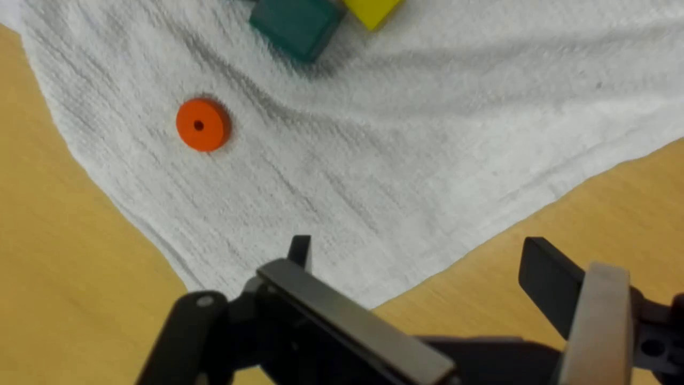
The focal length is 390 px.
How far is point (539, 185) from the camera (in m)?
0.254
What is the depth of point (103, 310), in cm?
35.7
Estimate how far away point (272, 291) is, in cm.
11.0
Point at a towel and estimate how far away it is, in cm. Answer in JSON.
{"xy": [407, 142], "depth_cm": 26.4}
